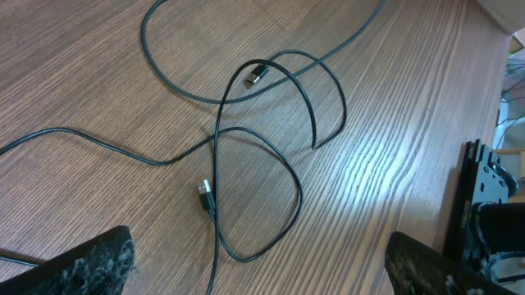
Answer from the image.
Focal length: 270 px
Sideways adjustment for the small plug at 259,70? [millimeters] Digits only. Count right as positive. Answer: -4
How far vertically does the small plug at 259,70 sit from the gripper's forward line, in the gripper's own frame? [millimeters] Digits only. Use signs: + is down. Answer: -14
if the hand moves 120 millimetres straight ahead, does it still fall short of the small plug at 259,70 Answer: yes
